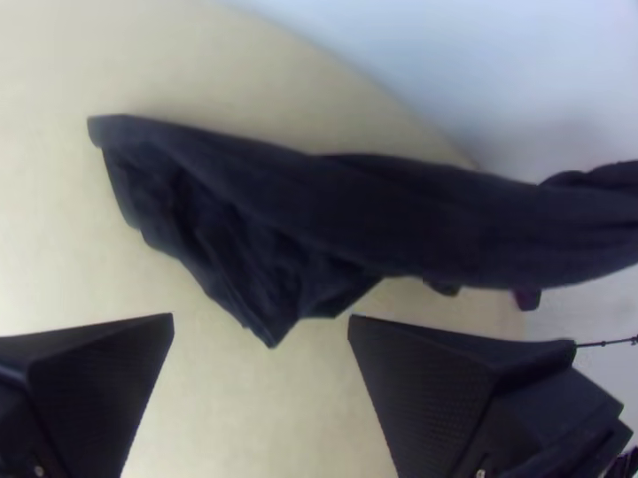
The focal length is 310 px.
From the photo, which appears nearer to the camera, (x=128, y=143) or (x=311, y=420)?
(x=128, y=143)

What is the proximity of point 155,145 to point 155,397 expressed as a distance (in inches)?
6.66

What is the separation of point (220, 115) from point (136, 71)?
0.267ft

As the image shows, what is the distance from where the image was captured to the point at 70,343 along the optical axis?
45 mm

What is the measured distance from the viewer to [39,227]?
0.13 meters

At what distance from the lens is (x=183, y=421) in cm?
16.5

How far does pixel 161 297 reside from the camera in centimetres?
17.5

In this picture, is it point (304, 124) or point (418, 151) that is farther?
point (418, 151)

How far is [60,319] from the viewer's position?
129 mm

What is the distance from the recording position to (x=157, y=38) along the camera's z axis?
20.0 cm

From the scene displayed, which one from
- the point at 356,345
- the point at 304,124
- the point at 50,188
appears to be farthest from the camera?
the point at 304,124

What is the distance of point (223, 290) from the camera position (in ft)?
0.65

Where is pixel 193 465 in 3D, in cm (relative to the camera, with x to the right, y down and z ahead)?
(-8.0, 16.3, 16.0)

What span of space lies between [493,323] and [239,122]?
576 millimetres

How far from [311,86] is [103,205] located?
9.64 inches

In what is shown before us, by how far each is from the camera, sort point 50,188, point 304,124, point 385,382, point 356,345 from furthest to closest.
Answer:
point 304,124
point 50,188
point 356,345
point 385,382

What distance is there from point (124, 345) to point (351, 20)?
19.17 inches

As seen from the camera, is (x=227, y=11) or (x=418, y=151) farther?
(x=418, y=151)

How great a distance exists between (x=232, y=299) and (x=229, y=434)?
10.3 centimetres

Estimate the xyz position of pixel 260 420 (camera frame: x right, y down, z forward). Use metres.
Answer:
(-0.039, 0.139, 0.201)

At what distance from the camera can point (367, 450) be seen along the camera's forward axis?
0.27m

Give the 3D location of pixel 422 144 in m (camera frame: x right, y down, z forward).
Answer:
(0.164, -0.143, 0.439)

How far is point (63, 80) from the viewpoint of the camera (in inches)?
5.69
